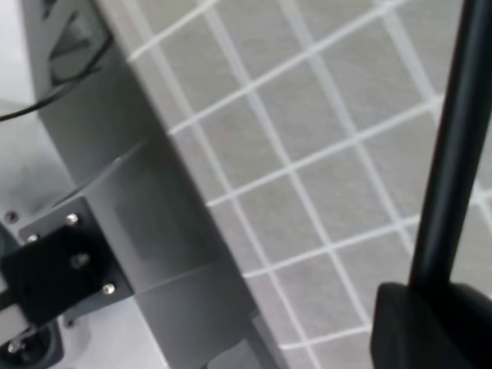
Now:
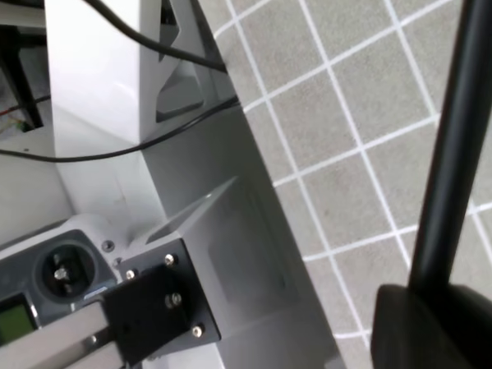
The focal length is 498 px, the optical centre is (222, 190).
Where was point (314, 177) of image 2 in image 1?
[209, 119]
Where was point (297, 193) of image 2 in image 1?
[195, 137]
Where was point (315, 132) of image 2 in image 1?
[205, 74]
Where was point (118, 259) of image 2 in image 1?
[23, 229]
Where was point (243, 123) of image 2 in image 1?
hidden
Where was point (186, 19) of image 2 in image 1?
out of view
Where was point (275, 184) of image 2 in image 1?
[172, 131]
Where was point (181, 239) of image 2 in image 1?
[84, 197]
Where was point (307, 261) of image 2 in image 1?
[210, 205]
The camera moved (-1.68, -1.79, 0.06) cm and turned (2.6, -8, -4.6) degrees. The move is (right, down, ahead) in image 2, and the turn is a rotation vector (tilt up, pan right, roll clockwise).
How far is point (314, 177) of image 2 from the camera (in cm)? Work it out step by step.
Same point in image 1: (209, 119)
Lens distortion: small
With the camera's turn undone = (209, 119) rotated by (-2.6, 8, 4.6) degrees = (283, 144)
Parallax in y = 144 - 177 = -33 px
Pixels from centre = 144 - 190 = -46 px
Depth = (focal length · move down - pixels from centre · move ahead) / parallax = (498 · (-1.79) - (-46) · 0.06) / (-33) = (-891.42 - (-2.76)) / (-33) = -888.66 / (-33) = 26.9 cm
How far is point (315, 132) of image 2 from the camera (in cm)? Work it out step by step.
Same point in image 1: (205, 74)
Lens distortion: small
With the camera's turn undone = (205, 74) rotated by (-2.6, 8, 4.6) degrees = (283, 99)
Parallax in y = 99 - 132 = -33 px
Pixels from centre = 99 - 190 = -91 px
Depth = (focal length · move down - pixels from centre · move ahead) / parallax = (498 · (-1.79) - (-91) · 0.06) / (-33) = (-891.42 - (-5.46)) / (-33) = -885.96 / (-33) = 26.8 cm
